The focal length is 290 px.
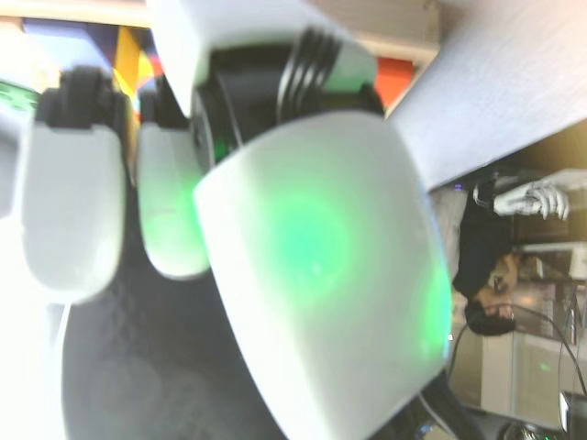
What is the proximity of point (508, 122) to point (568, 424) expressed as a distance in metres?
0.466

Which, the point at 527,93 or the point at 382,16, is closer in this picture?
the point at 382,16

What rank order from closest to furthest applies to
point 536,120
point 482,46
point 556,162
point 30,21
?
point 30,21 < point 482,46 < point 536,120 < point 556,162

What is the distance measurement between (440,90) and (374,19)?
11.2 cm

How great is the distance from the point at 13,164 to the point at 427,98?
0.508 m

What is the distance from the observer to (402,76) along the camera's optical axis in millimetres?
150

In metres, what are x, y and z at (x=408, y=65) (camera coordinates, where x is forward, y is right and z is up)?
(0.148, 0.059, 0.089)

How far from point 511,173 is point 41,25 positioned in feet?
3.977

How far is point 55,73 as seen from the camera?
15.4cm

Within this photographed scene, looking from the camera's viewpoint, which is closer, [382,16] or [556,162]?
[382,16]

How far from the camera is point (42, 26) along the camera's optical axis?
0.125 metres

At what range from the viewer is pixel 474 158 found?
35.3 cm

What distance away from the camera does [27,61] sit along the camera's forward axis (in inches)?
5.66

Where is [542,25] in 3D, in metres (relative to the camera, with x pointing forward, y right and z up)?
(0.152, 0.139, 0.119)

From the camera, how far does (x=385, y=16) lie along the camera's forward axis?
137 mm

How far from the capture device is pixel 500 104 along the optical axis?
23.4 cm

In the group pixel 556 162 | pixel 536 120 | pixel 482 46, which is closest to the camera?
pixel 482 46

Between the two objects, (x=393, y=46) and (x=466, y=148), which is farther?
(x=466, y=148)

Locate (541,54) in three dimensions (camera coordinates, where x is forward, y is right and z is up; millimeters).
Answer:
(174, 158, 116)

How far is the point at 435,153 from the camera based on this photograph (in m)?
0.350

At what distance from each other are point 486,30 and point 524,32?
0.022 metres

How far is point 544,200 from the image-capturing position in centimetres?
92.0

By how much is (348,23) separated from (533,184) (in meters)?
1.115
